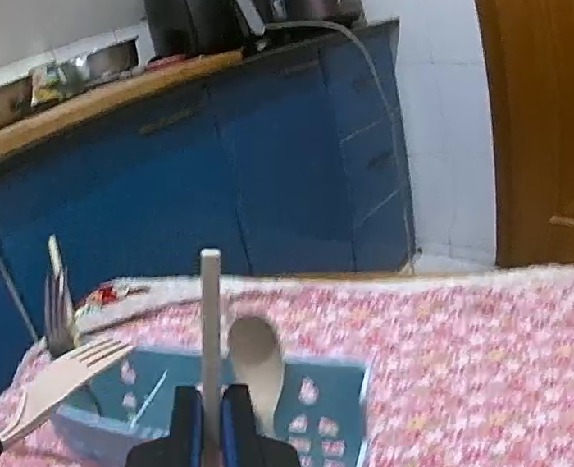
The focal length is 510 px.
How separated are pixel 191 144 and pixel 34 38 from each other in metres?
0.596

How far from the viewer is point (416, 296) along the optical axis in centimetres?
46.3

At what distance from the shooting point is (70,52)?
117.7 centimetres

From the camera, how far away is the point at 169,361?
0.955ft

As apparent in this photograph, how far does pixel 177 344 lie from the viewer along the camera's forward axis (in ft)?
1.591

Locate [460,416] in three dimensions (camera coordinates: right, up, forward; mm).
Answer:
(129, -128, 333)

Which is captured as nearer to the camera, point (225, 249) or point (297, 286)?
point (297, 286)

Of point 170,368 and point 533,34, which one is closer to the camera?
point 170,368

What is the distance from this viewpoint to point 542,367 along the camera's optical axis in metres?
0.358

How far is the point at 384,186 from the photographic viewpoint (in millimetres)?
1468

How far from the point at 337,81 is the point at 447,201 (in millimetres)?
590

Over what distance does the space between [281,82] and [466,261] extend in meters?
0.923

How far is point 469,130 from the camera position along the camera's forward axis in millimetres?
1436

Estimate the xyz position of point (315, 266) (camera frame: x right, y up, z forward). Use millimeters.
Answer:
(71, -81, 1251)

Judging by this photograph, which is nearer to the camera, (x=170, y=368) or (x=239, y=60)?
(x=170, y=368)

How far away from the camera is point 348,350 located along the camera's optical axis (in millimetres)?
428

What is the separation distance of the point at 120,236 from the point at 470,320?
58.2cm

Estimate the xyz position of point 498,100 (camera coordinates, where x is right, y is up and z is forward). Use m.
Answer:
(0.603, 0.377, 1.303)

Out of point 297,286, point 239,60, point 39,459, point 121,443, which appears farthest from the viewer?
point 239,60

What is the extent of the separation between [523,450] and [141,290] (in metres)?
0.439

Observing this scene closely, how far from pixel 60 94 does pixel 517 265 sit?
1358mm

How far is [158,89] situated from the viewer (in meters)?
0.804

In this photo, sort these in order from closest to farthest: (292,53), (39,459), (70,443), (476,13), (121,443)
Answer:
1. (121,443)
2. (70,443)
3. (39,459)
4. (292,53)
5. (476,13)
